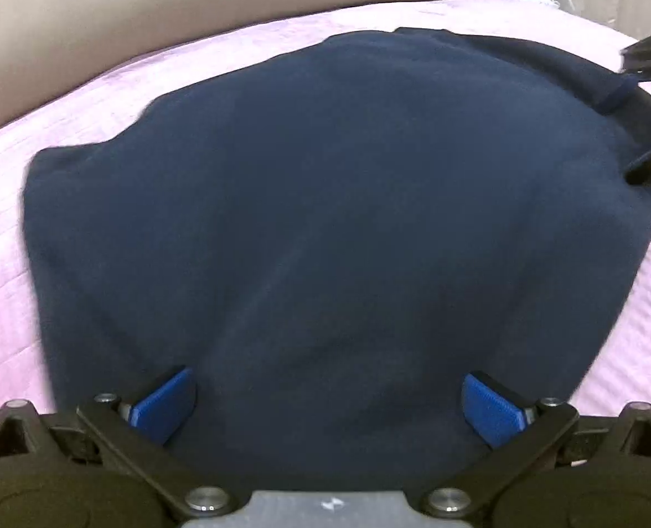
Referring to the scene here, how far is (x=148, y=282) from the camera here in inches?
6.96

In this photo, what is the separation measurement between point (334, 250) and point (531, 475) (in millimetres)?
131

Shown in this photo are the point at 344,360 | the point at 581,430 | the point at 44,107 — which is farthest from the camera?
the point at 44,107

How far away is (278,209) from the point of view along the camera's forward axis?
199 millimetres

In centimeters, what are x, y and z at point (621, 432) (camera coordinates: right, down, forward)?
(6.6, 3.7, 6.9)

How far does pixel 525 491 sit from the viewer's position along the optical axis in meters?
0.055

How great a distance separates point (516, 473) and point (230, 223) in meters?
0.165

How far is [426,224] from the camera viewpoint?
18.8 centimetres

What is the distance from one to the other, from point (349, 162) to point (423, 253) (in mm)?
70

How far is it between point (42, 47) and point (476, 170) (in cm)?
58.3

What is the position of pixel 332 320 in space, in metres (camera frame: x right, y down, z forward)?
(0.003, 0.022, 0.160)

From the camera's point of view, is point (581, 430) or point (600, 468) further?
point (581, 430)

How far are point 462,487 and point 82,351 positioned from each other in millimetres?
160

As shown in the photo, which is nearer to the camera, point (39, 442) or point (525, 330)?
point (39, 442)

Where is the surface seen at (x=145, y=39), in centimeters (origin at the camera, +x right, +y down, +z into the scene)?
(-27.3, -34.2, 51.7)

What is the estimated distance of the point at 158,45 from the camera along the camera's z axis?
0.538 metres

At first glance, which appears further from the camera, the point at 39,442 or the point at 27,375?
the point at 27,375

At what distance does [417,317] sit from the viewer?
0.525ft

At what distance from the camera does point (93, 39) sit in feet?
1.530

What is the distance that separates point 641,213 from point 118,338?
289 mm

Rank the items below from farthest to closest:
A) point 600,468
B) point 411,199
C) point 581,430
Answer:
point 411,199 > point 581,430 > point 600,468

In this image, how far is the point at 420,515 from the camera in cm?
5.4

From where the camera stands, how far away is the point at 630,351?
145mm
